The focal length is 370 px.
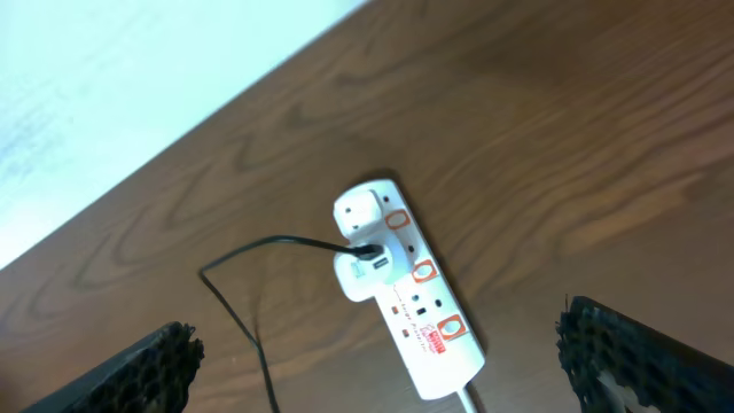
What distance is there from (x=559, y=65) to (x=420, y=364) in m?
0.30

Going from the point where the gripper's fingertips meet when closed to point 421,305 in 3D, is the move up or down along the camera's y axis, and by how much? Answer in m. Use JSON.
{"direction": "down", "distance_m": 0.058}

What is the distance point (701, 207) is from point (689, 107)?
8.4cm

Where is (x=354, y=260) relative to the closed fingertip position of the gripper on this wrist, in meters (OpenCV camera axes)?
(-0.008, 0.016, 0.242)

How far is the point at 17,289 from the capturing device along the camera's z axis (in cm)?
60.9

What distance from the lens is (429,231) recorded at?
37.3 cm

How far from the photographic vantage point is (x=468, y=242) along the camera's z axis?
35.8cm

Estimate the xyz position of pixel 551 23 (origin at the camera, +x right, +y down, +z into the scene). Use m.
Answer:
(0.181, -0.175, 0.356)

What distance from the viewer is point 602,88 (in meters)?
0.33

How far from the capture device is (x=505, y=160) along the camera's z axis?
35.8 cm

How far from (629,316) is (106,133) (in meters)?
0.59

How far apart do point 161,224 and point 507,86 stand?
46.8 cm

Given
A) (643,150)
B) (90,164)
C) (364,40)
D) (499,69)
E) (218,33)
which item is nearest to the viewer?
(643,150)

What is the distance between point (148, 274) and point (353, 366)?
318 millimetres

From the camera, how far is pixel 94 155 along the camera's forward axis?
489 mm

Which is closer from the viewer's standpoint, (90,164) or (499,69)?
(499,69)

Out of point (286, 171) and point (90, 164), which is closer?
point (286, 171)

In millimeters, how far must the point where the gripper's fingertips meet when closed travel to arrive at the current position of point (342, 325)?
309

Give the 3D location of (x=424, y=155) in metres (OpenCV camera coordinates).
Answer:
(0.063, -0.051, 0.386)

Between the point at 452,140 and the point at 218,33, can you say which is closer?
the point at 452,140

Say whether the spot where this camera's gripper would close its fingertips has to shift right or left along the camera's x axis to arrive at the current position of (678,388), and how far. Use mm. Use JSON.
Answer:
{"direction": "right", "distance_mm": 52}

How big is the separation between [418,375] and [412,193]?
173 millimetres

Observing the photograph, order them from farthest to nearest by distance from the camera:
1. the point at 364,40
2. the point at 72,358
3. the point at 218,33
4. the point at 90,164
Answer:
1. the point at 72,358
2. the point at 90,164
3. the point at 364,40
4. the point at 218,33

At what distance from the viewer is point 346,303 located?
390mm

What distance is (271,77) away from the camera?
478mm

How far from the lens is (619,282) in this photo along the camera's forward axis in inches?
12.01

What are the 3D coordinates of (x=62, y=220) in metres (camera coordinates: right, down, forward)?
(-0.477, 0.026, 0.584)
